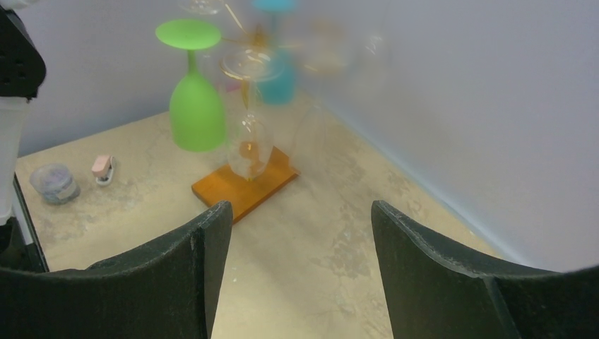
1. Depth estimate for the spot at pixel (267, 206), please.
64.2 centimetres.
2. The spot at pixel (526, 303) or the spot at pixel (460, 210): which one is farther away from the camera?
The spot at pixel (460, 210).
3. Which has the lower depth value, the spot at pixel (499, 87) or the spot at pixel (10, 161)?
The spot at pixel (10, 161).
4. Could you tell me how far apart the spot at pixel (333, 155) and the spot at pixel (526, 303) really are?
72.5 centimetres.
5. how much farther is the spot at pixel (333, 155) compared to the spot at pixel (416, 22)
16.4 centimetres.
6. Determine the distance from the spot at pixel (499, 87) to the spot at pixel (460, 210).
28.8 centimetres.
